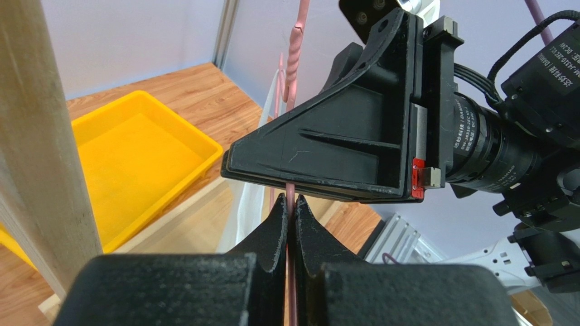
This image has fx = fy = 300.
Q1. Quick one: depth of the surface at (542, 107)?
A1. 6.5 in

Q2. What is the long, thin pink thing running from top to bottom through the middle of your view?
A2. A rope or cord

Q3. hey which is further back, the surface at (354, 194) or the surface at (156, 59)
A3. the surface at (156, 59)

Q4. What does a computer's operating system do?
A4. It manages the computer's hardware and lets other programs run on it.

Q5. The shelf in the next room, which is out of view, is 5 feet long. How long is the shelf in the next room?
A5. The shelf in the next room is 5 feet long.

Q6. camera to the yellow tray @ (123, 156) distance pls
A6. 24.5 in

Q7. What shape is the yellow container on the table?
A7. Rectangular with rounded corners

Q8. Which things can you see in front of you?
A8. I can see a yellow tray, a pink cord, a black robot gripper and arm with cables, a wooden post, a wooden surface and my own black gripper fingers.

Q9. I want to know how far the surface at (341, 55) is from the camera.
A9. 7.7 in

